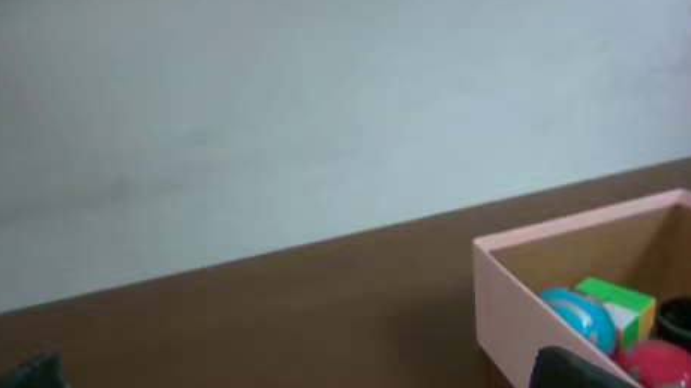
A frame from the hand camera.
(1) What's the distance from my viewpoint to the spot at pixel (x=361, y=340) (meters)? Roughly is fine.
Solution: About 0.46 meters
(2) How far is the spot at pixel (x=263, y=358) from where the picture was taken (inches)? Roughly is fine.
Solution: About 18 inches
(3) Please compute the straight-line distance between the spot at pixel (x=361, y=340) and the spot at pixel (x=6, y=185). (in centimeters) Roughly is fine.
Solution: About 46 centimeters
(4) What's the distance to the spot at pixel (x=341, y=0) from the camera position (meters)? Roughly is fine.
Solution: About 0.58 meters
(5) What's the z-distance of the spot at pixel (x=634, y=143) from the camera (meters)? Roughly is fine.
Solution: About 0.72 meters
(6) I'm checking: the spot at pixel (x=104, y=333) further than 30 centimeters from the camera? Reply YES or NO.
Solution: YES
